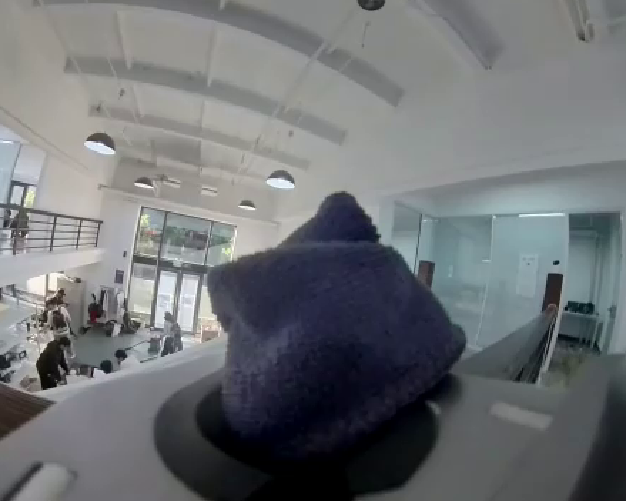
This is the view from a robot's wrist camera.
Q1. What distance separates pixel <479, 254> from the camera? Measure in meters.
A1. 2.674 m.

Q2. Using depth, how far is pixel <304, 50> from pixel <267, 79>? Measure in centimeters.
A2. 72.5 cm.

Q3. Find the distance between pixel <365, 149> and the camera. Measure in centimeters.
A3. 278.8 cm.

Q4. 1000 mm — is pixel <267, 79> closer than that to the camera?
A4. No.

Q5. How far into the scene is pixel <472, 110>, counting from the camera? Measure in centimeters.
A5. 146.3 cm.

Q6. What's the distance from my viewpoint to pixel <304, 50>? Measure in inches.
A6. 63.9 in.

